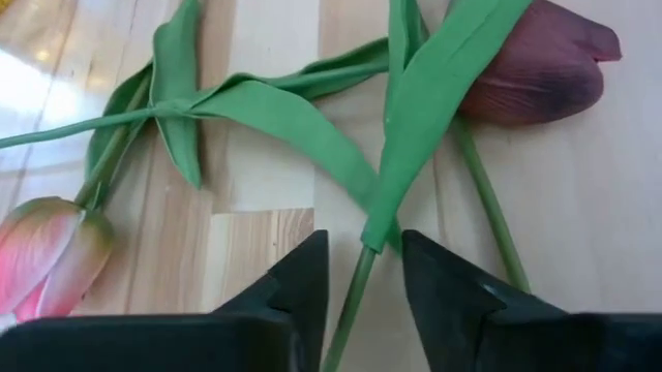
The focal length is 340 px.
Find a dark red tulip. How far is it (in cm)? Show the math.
Pixel: (538, 67)
Endpoints: (503, 47), (587, 107)
Span in pixels = √((587 − 503)² + (107 − 47)²) = 103 px
Real span ≈ 3.0 cm
Depth = focal length × real span / span in pixels = 340 × 3.0 / 103 = 9.9 cm
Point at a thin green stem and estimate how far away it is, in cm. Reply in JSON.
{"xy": [350, 300], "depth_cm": 10.7}
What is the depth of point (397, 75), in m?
0.111
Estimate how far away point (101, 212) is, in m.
0.149
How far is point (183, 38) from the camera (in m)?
0.156
